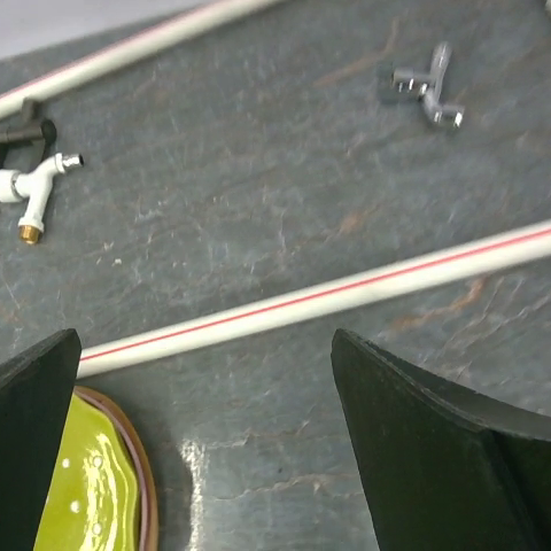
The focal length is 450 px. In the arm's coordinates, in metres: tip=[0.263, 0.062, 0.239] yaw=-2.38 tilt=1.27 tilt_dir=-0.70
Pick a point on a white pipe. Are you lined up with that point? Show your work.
White pipe: pixel (550, 238)
Going straight down, the gripper lands at: (306, 407)
Error right in the picture ≈ 0.188 m
Error up in the picture ≈ 0.106 m
Picture right, in the arm's axes = (cos(yaw), sin(yaw)) = (cos(-2.38), sin(-2.38)) = (-0.724, -0.690)
Picture up, in the arm's axes = (-sin(yaw), cos(yaw)) = (0.690, -0.724)
Move = error right × picture right + error up × picture up = 0.188 × (-0.724, -0.690) + 0.106 × (0.690, -0.724) = (-0.063, -0.206) m
Target = tip + move = (0.263, 0.062) + (-0.063, -0.206) = (0.200, -0.144) m
Length of the move = √((-0.063)² + (-0.206)²) = 0.215 m
Lined up (within 0.02 m)? 0.215 ≥ 0.02, so no
